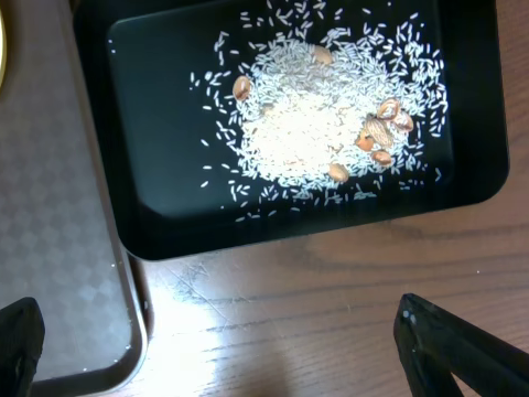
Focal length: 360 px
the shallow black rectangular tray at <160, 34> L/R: left
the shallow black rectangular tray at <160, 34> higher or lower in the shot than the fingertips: higher
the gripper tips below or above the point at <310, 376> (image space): above
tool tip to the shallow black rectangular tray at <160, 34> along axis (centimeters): 22
